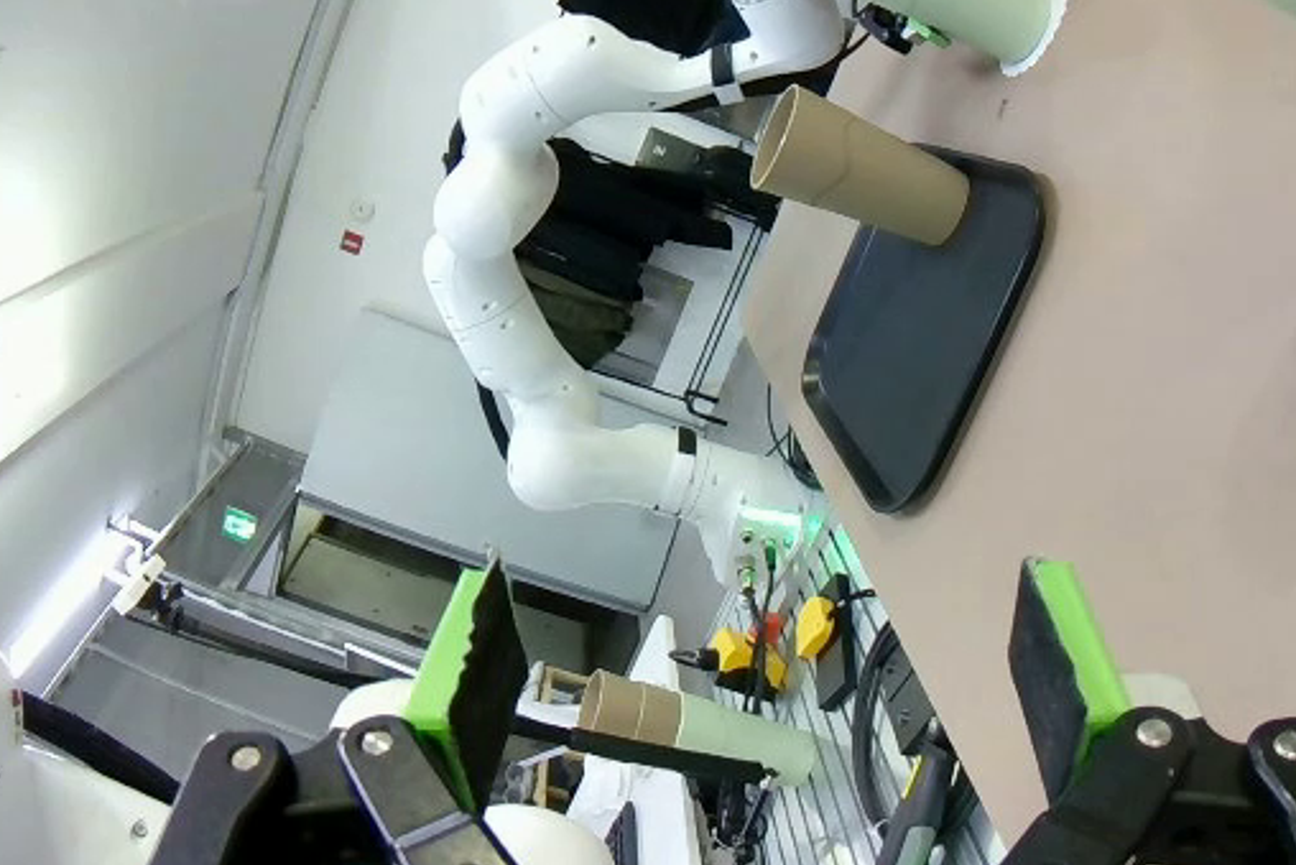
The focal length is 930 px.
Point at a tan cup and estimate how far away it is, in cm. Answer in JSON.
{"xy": [825, 156], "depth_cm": 65.5}
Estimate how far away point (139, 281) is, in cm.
287.5
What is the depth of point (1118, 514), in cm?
41.6
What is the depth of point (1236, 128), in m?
0.420
